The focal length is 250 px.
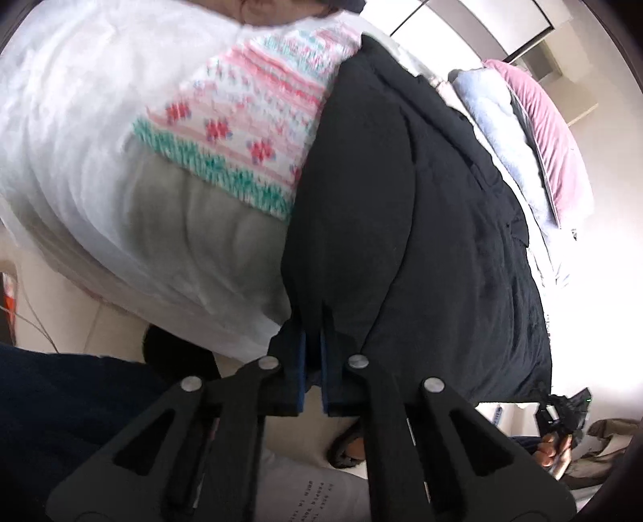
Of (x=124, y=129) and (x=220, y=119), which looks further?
(x=220, y=119)

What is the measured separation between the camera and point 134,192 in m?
0.10

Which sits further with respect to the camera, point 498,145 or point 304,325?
point 498,145

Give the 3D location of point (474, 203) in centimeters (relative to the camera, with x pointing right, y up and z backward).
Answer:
(21.5, 6.8, -27.4)

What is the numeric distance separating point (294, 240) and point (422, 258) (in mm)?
96

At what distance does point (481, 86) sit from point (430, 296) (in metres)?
0.77

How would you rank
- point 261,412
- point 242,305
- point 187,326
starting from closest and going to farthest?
1. point 261,412
2. point 242,305
3. point 187,326

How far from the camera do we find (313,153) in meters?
0.14

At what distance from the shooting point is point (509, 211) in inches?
16.97

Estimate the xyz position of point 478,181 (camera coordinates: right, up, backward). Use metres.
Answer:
(0.293, 0.130, -0.351)

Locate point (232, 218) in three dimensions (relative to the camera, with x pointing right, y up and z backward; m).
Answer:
(-0.043, 0.019, -0.126)

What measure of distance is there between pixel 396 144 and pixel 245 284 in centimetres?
16.3

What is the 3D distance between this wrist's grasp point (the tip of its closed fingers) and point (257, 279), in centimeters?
3.9

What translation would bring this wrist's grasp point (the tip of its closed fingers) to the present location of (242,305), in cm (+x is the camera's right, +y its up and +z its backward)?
(-4.7, 0.1, -2.5)

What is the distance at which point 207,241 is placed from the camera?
12.6cm

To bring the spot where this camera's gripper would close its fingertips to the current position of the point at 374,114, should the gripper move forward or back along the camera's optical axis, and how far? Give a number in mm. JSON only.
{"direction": "forward", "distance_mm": 64}

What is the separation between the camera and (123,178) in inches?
3.93

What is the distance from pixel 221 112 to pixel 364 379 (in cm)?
15.5

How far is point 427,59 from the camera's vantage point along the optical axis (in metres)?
1.47

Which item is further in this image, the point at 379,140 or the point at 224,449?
the point at 379,140

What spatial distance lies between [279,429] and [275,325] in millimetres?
458

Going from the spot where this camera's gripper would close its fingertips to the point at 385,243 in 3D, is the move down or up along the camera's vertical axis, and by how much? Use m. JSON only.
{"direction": "up", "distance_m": 0.041}

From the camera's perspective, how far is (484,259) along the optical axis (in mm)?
227

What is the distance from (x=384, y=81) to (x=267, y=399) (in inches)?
15.19

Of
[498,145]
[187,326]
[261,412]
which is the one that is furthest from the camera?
[498,145]

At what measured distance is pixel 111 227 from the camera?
0.11m

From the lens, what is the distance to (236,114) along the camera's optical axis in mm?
130
